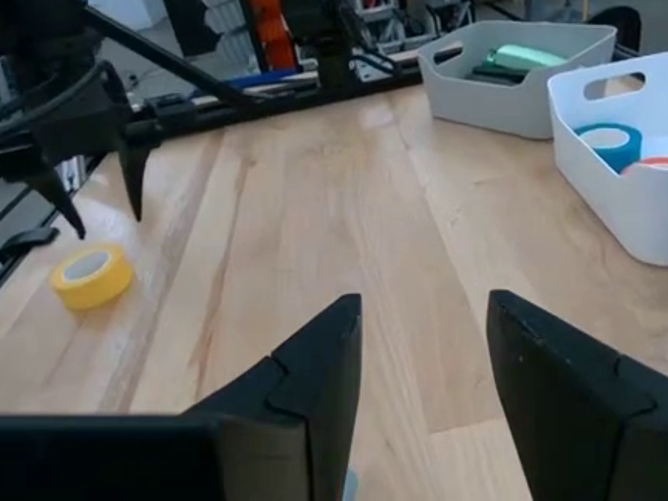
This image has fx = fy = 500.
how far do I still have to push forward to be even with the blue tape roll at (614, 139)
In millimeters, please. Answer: 340
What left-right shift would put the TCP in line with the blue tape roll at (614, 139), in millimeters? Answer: 201 to the right
